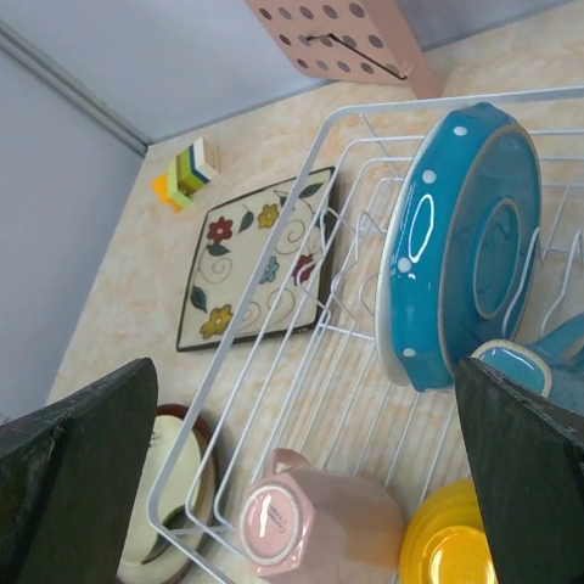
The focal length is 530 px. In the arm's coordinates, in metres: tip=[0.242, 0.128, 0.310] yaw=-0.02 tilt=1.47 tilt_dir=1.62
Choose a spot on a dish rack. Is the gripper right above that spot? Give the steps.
Dish rack: at (296, 392)
Where the gripper would land: (551, 525)
Error right in the picture: about -0.215 m
Error up in the picture: about 0.146 m
Picture right, in the arm's axes = (cos(yaw), sin(yaw)) = (cos(-0.02), sin(-0.02)) = (1.000, -0.020)
Picture up, in the arm's axes = (-sin(yaw), cos(yaw)) = (0.020, 1.000)
Move = error right * picture right + error up * picture up = -0.215 * (1.000, -0.020) + 0.146 * (0.020, 1.000) = (-0.212, 0.150) m
Target = tip + move = (0.242, 0.128) + (-0.212, 0.150) = (0.030, 0.278) m
Length of the move = sqrt((-0.212)^2 + 0.150^2) = 0.260 m
Lined up (within 0.02 m)? 0.260 >= 0.02, so no
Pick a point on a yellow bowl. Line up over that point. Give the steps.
Yellow bowl: at (447, 559)
Where the gripper would land: (551, 525)
Error right in the picture: about -0.050 m
Error up in the picture: about -0.025 m
Picture right, in the arm's axes = (cos(yaw), sin(yaw)) = (cos(-0.02), sin(-0.02)) = (1.000, -0.020)
Picture up, in the arm's axes = (-sin(yaw), cos(yaw)) = (0.020, 1.000)
Move = error right * picture right + error up * picture up = -0.050 * (1.000, -0.020) + (-0.025) * (0.020, 1.000) = (-0.051, -0.024) m
Target = tip + move = (0.242, 0.128) + (-0.051, -0.024) = (0.191, 0.104) m
Length of the move = sqrt((-0.051)^2 + (-0.024)^2) = 0.056 m
Lined up to begin with (within 0.02 m)? 0.056 >= 0.02, so no
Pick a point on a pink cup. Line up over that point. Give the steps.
Pink cup: at (321, 523)
Where the gripper would land: (551, 525)
Error right in the picture: about -0.108 m
Error up in the picture: about -0.006 m
Picture right, in the arm's axes = (cos(yaw), sin(yaw)) = (cos(-0.02), sin(-0.02)) = (1.000, -0.020)
Picture up, in the arm's axes = (-sin(yaw), cos(yaw)) = (0.020, 1.000)
Move = error right * picture right + error up * picture up = -0.108 * (1.000, -0.020) + (-0.006) * (0.020, 1.000) = (-0.108, -0.004) m
Target = tip + move = (0.242, 0.128) + (-0.108, -0.004) = (0.134, 0.124) m
Length of the move = sqrt((-0.108)^2 + (-0.004)^2) = 0.108 m
Lined up to begin with (within 0.02 m)? 0.108 >= 0.02, so no
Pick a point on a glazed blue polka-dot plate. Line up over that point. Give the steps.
Glazed blue polka-dot plate: at (454, 274)
Where the gripper would land: (551, 525)
Error right in the picture: about 0.009 m (measured in the arm's xy plane; from this camera angle, the point appears left of the landing spot)
Error up in the picture: about 0.108 m
Picture right, in the arm's axes = (cos(yaw), sin(yaw)) = (cos(-0.02), sin(-0.02)) = (1.000, -0.020)
Picture up, in the arm's axes = (-sin(yaw), cos(yaw)) = (0.020, 1.000)
Move = error right * picture right + error up * picture up = 0.009 * (1.000, -0.020) + 0.108 * (0.020, 1.000) = (0.011, 0.108) m
Target = tip + move = (0.242, 0.128) + (0.011, 0.108) = (0.253, 0.236) m
Length of the move = sqrt(0.011^2 + 0.108^2) = 0.109 m
Lined up to begin with (within 0.02 m)? 0.109 >= 0.02, so no
